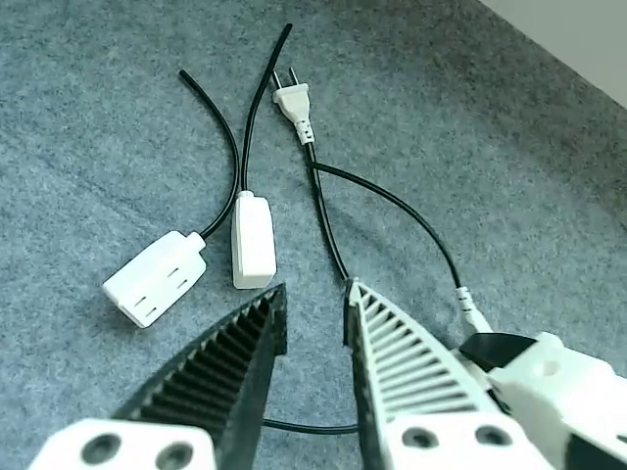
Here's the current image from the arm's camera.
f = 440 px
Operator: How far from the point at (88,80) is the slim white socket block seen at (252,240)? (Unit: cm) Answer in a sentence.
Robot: The Euclidean distance from the slim white socket block seen at (252,240) to the point at (88,80) measures 14.2 centimeters.
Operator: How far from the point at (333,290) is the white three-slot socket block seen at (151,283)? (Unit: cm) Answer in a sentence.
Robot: The Euclidean distance from the white three-slot socket block seen at (151,283) to the point at (333,290) measures 11.2 centimeters.
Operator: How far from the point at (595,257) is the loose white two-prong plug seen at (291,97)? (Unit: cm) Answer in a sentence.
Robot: The Euclidean distance from the loose white two-prong plug seen at (291,97) to the point at (595,257) measures 26.4 centimeters.
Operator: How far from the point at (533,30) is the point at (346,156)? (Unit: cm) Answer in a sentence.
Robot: The Euclidean distance from the point at (346,156) to the point at (533,30) measures 20.3 centimeters.
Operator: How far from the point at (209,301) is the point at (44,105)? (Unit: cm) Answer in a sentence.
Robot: The Euclidean distance from the point at (44,105) to the point at (209,301) measures 15.0 centimeters.
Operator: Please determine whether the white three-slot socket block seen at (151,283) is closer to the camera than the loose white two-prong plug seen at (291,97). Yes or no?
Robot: yes
